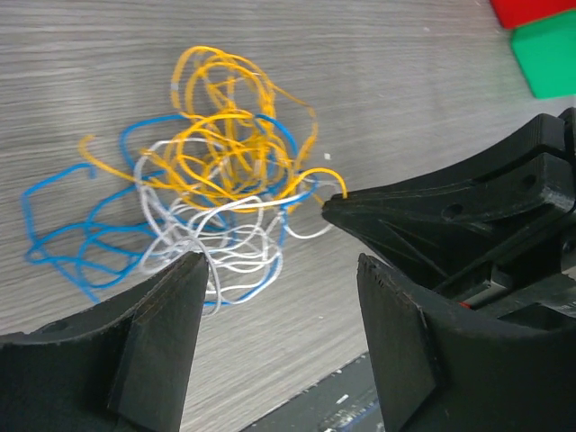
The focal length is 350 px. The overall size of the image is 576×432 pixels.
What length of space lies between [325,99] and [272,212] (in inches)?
3.94

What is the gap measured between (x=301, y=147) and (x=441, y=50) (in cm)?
20.0

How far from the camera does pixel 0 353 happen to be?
43mm

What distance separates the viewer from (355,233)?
0.215m

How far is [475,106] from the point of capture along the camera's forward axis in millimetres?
395

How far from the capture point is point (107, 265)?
20.4 cm

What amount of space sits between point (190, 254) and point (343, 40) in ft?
0.749

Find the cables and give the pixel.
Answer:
(217, 181)

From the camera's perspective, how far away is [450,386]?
66mm

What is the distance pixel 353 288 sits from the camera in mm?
318

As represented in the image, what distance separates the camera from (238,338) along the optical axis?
258 mm

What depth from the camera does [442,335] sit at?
0.069 meters

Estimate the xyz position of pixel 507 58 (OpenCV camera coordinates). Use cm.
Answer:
(26.3, -19.2, 42.1)

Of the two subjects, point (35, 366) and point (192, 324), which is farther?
point (192, 324)

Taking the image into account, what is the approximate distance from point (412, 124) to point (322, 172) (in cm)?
12.0

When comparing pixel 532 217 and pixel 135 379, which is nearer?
pixel 135 379

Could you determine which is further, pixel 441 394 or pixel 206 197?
pixel 206 197

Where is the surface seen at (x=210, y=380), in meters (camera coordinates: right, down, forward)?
(-0.056, 0.115, 0.249)
